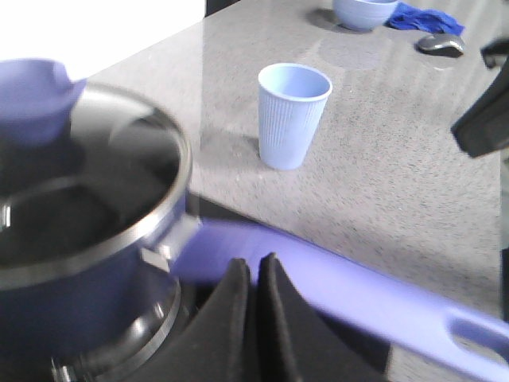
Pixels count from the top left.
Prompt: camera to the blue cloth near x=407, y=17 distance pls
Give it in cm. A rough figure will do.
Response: 93 cm

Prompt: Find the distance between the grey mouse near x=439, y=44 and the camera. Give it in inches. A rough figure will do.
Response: 32 in

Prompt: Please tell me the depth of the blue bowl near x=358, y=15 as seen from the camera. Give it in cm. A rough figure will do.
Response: 84 cm

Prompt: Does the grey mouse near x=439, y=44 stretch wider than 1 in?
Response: yes

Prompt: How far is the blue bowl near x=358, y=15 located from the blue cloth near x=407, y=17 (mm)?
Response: 172 mm

